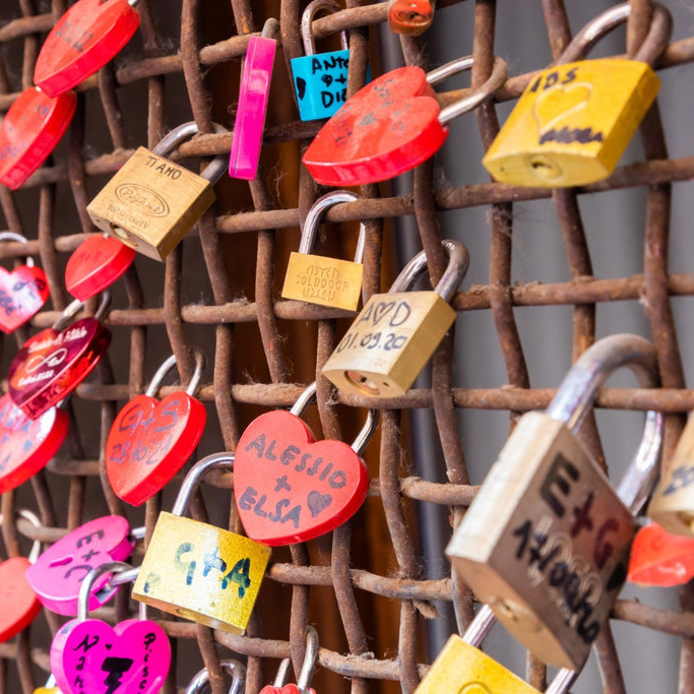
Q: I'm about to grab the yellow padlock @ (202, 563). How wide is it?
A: 4.0 cm
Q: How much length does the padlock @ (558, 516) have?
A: 7.6 cm
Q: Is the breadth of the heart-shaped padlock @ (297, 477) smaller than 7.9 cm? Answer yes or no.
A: yes
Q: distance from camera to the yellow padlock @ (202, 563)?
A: 41.9 cm
